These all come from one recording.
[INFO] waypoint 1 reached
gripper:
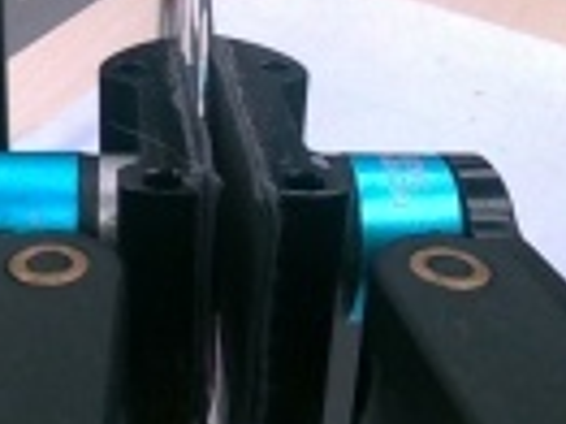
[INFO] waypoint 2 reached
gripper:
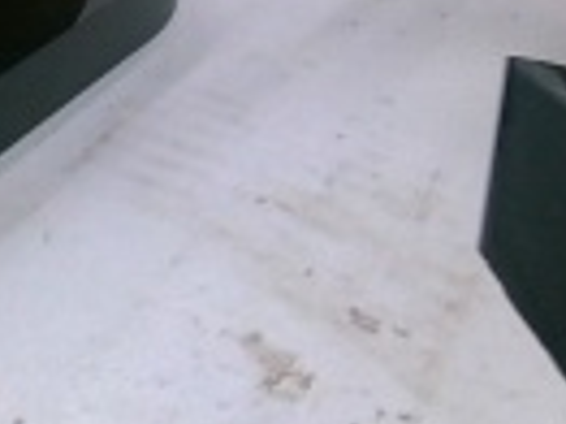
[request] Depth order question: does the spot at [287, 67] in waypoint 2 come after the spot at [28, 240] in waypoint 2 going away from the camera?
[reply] Yep
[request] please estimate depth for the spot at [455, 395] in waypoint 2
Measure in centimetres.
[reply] That's 24.8cm.
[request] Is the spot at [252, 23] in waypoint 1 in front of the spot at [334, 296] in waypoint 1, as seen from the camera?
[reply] Nope
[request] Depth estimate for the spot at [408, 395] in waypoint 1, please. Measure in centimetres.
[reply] About 7.2cm.
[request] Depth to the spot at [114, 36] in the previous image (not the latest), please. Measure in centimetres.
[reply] The depth is 53.8cm.
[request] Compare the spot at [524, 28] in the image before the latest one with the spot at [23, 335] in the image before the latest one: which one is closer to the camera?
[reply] Pretty sure it's the spot at [23, 335] in the image before the latest one.
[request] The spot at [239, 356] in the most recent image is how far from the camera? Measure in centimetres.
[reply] Somewhere near 24.2cm.
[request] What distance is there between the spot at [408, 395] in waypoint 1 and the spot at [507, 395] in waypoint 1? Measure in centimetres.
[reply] It's about 1.0cm.
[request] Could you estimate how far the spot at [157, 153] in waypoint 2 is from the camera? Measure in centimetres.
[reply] It's about 29.9cm away.
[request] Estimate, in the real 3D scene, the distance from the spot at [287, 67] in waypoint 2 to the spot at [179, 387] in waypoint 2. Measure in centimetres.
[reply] Looks like 15.7cm.
